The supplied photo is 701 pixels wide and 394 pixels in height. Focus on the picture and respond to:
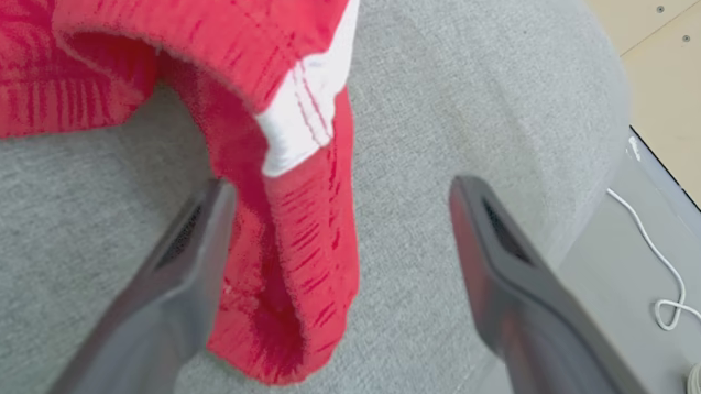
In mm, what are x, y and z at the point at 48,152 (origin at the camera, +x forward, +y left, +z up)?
(134, 77, 11)

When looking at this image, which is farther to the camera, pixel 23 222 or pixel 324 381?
pixel 324 381

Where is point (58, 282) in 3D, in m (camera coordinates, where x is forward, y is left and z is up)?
(0.126, 0.069, -0.020)

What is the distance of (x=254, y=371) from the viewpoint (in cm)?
14.6

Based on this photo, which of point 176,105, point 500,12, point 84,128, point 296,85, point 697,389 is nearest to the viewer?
point 296,85

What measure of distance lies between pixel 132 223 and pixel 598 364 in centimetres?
11.6

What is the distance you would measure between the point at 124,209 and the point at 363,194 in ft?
0.291

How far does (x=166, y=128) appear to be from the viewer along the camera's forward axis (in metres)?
0.159

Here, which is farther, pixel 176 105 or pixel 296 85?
pixel 176 105

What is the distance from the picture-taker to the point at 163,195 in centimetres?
15.1

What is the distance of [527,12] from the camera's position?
1.258 ft

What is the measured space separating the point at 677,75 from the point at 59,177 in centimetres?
140.5

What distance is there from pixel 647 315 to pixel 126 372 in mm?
1091

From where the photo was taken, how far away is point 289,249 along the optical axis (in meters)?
0.132

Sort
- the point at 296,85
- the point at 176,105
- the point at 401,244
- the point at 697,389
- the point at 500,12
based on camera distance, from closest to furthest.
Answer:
the point at 296,85 → the point at 176,105 → the point at 401,244 → the point at 500,12 → the point at 697,389

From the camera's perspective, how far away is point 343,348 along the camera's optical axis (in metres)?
0.170

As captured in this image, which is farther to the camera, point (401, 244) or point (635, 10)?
point (635, 10)

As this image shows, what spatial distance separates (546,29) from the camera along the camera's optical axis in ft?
1.282

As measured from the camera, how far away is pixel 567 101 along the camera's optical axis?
0.356m

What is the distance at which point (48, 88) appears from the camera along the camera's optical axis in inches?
4.99

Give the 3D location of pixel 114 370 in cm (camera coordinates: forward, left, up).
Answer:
(6.9, 3.0, -2.2)

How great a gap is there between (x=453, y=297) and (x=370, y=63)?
0.351 ft
